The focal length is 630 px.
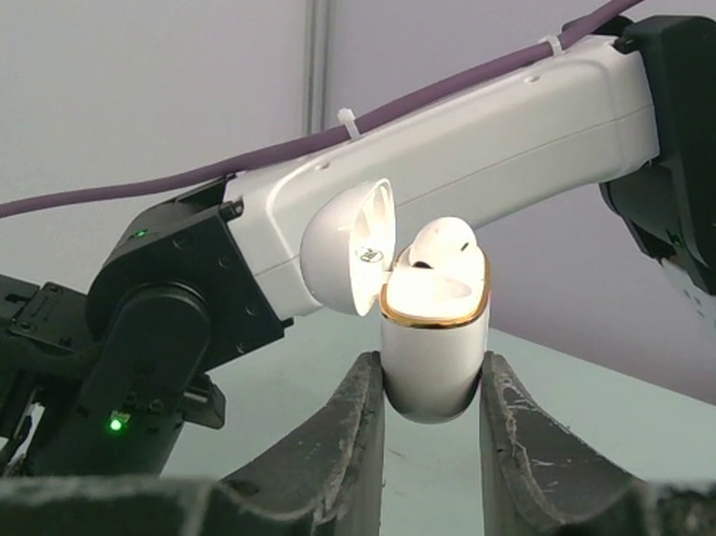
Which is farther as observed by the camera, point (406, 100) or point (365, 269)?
point (406, 100)

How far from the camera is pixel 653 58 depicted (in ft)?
0.769

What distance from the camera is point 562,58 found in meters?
0.252

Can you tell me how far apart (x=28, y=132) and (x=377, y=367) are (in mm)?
695

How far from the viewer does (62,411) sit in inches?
10.86

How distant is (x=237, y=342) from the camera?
0.861ft

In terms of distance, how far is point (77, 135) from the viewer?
753 mm

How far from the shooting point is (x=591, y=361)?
823 mm

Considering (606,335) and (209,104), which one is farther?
(209,104)

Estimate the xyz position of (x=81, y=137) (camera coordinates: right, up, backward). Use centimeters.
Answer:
(-30.3, 14.5, -75.8)

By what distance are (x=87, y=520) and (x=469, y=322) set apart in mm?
95

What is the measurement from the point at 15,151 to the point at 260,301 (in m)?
0.565

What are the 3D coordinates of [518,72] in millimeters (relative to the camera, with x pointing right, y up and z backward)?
(67, 81, -258)

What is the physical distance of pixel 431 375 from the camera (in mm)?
126

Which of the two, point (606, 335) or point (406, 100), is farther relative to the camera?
point (606, 335)

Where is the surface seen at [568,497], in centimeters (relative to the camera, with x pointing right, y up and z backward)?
(2.3, -2.5, -6.5)

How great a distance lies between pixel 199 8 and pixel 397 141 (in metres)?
0.670

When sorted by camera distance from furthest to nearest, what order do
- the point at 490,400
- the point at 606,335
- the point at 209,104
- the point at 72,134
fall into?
the point at 209,104, the point at 606,335, the point at 72,134, the point at 490,400

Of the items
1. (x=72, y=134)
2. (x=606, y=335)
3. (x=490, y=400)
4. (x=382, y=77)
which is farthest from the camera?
(x=382, y=77)

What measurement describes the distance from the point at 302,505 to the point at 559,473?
0.032 m

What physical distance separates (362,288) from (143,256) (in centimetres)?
14.6

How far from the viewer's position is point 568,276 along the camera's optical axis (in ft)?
2.693

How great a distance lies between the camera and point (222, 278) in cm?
25.2
